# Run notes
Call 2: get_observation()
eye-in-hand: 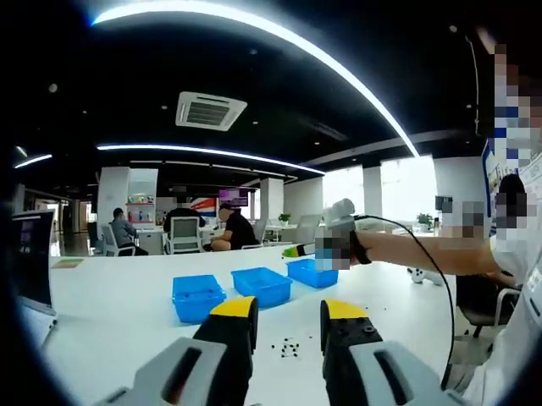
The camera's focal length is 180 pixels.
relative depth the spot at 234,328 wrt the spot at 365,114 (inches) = -95.0
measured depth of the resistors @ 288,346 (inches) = 10.0
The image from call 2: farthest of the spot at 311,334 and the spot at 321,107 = spot at 321,107
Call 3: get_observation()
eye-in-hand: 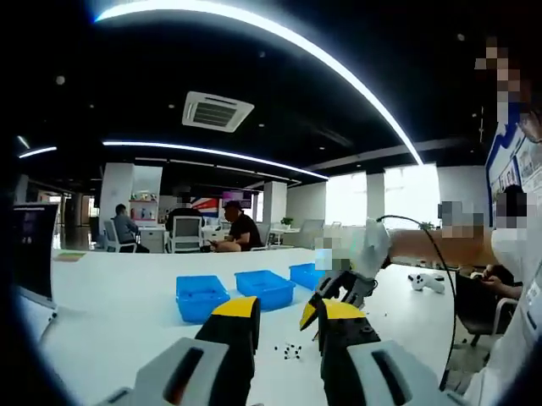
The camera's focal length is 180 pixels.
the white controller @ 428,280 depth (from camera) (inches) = 17.3
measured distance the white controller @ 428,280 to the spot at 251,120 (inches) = 123.4
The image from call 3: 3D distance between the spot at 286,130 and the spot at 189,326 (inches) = 133.9
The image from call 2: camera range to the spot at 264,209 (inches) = 218.3
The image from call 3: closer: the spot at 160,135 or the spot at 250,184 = spot at 160,135
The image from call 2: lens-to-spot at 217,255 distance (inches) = 38.1
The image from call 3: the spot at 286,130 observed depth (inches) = 120.9
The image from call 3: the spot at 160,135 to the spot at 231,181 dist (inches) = 123.5
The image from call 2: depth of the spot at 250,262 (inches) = 33.4
